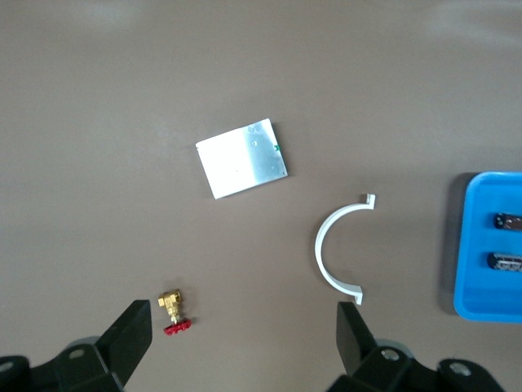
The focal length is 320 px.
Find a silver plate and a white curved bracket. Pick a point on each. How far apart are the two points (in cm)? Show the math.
Silver plate: pixel (241, 158), depth ≈ 52.8 cm
White curved bracket: pixel (354, 290), depth ≈ 56.9 cm
Difference in the image plane ≈ 30.6 cm
Depth difference = 56.9 − 52.8 = 4.1 cm
Distance = √(difference in the image plane² + depth difference²) = √(30.6² + 4.1²) = 30.9 cm
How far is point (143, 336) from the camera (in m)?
0.143
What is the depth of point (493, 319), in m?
0.553
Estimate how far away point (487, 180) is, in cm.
54.6
